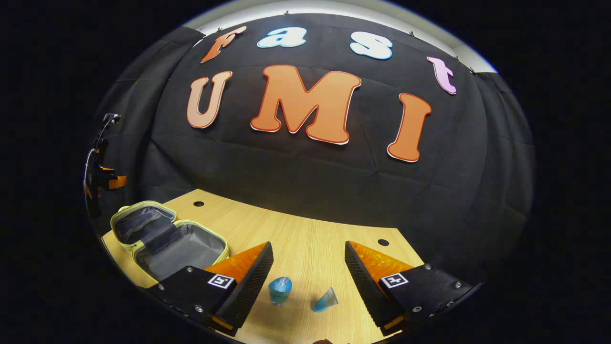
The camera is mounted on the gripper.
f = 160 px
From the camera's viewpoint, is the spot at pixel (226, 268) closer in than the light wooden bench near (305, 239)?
yes
